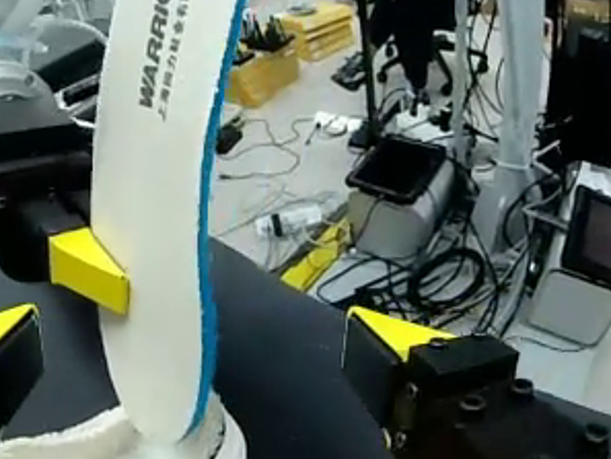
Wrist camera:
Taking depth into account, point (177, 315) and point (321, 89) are 234.0 cm apart.
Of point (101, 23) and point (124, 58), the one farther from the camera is point (101, 23).
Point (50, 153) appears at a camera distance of 21.5 cm.
